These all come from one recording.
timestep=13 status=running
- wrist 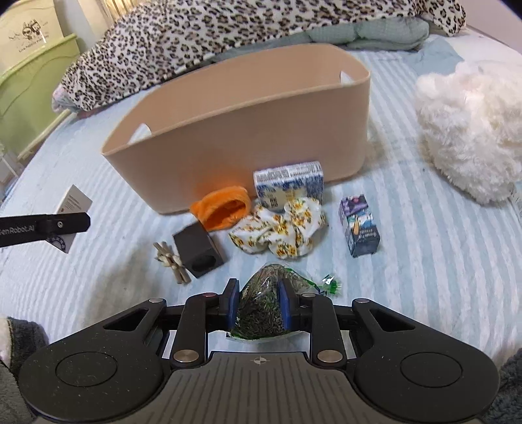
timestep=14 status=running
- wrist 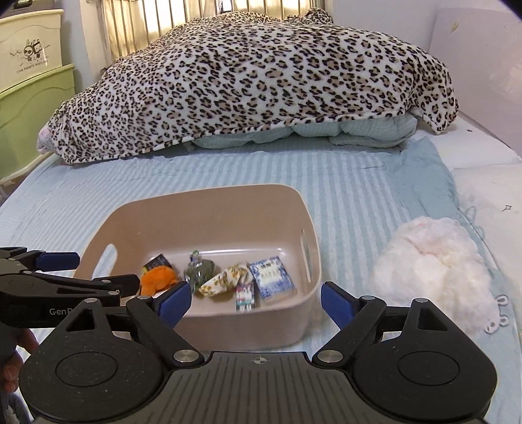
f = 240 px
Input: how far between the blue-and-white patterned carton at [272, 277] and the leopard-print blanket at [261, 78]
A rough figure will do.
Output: 477 mm
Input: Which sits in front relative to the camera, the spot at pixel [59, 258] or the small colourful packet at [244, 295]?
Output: The spot at pixel [59, 258]
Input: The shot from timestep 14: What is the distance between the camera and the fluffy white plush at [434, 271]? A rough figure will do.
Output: 220 mm
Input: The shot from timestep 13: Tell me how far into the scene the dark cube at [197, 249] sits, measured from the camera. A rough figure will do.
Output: 215 mm
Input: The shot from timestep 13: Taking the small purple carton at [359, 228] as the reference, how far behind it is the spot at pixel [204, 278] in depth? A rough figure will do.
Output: 32 mm
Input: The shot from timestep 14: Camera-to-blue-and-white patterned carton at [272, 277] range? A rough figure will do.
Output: 336 mm
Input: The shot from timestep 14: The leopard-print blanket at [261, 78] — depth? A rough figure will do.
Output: 522 mm
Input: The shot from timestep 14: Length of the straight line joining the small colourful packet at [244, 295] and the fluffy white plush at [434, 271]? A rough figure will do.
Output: 238 mm
